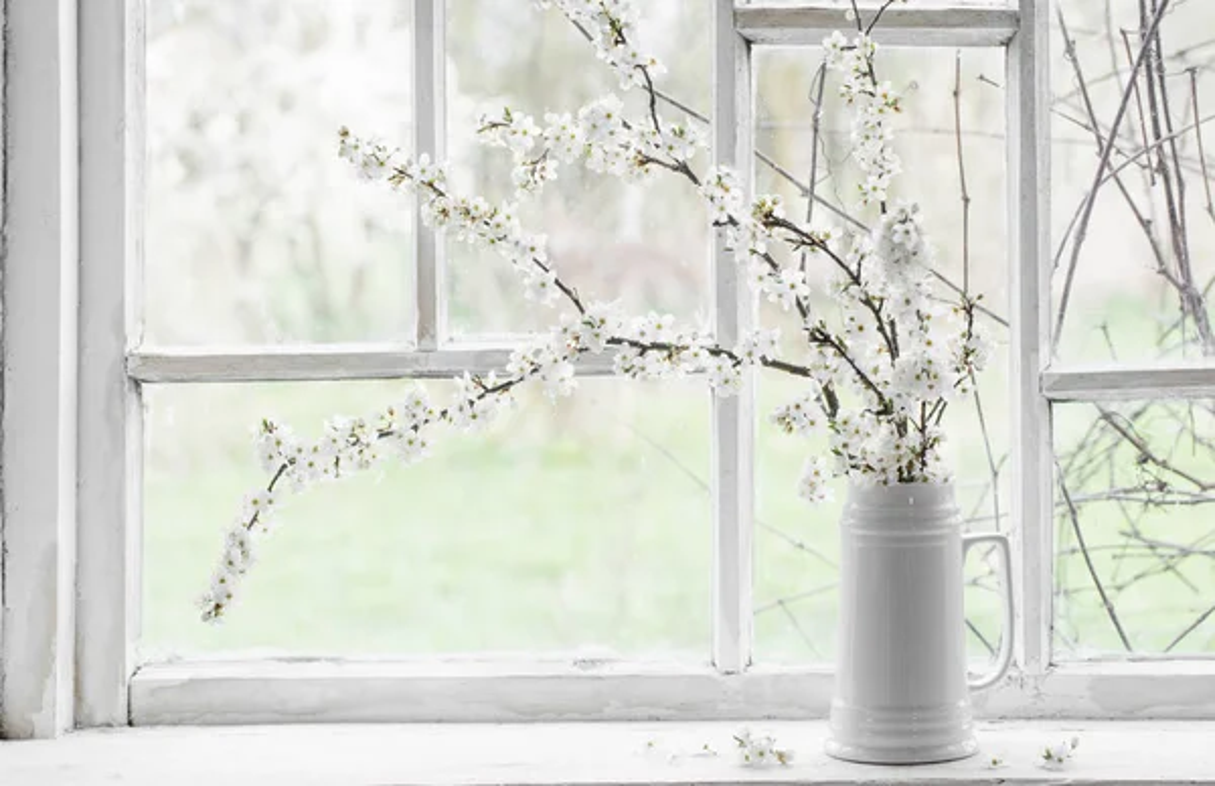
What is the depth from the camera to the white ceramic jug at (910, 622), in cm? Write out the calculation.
Edge pixels: (931, 482), (914, 765)
True size parallel to the image plane ≈ 20.1 cm
Size in pixels = √((931 - 914)² + (765 - 482)²) = 284 px
Focal length ≈ 3380 px
Depth = focal length · true size / size in pixels = 3380 · 20.1 / 284 = 239.2 cm
